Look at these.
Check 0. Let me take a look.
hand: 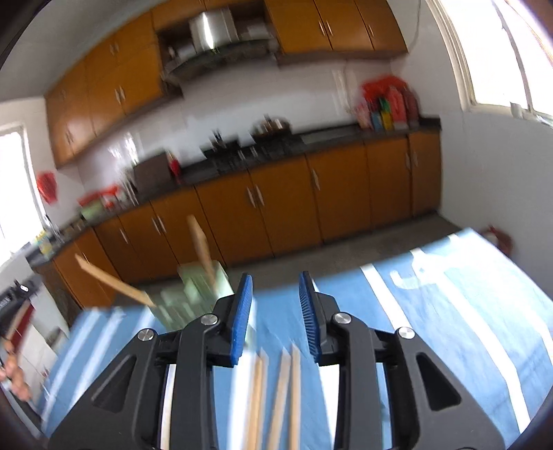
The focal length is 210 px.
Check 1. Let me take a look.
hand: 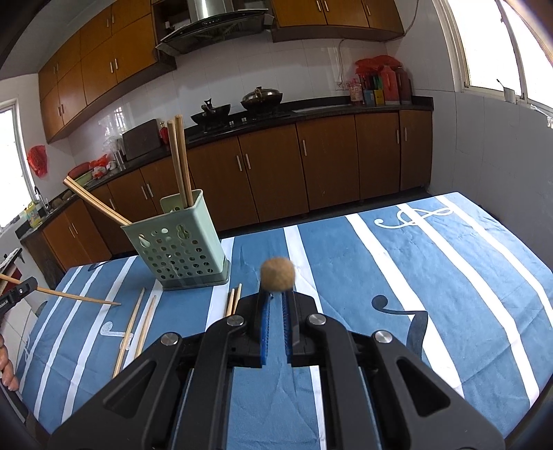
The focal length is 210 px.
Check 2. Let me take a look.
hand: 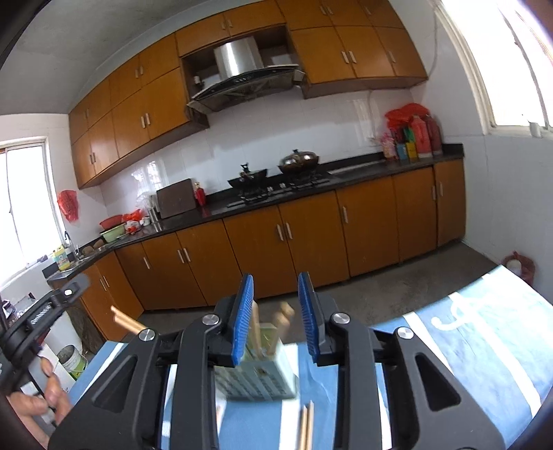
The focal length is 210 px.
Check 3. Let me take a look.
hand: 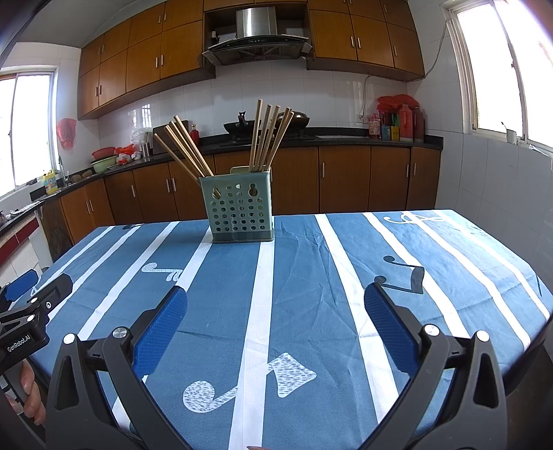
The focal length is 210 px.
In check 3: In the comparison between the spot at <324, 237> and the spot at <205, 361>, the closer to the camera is the spot at <205, 361>.
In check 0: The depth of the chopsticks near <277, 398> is 0.23 m.
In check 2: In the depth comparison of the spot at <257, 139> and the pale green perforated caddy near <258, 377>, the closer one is the pale green perforated caddy near <258, 377>.
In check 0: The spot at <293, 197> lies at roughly 1.42 m from the camera.
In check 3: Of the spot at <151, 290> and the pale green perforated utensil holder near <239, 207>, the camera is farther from the pale green perforated utensil holder near <239, 207>.
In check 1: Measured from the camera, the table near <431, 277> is 0.25 m away.
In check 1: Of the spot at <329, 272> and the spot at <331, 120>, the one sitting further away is the spot at <331, 120>.
